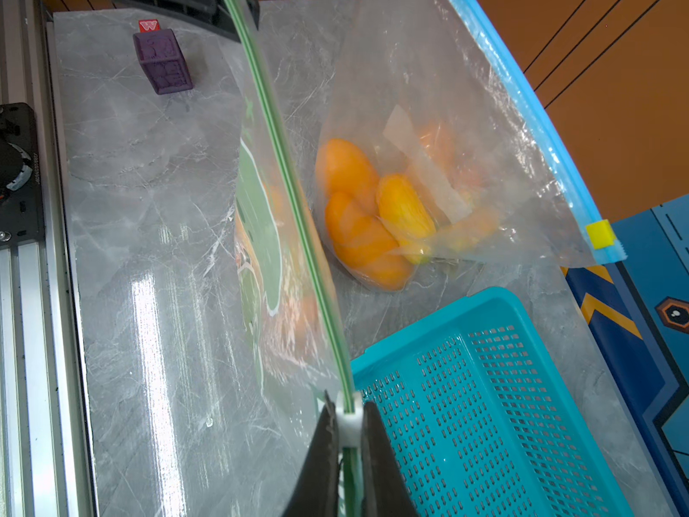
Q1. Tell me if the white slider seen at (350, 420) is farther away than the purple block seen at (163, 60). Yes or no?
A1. no

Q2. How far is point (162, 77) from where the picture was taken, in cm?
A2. The depth is 44.2 cm.

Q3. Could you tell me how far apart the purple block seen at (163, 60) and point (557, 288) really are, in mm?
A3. Close to 700 mm.

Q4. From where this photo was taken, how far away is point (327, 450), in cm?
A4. Estimated at 7.4 cm.

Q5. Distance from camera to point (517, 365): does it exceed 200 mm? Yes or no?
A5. yes

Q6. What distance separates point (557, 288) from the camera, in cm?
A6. I'd say 48.5 cm.

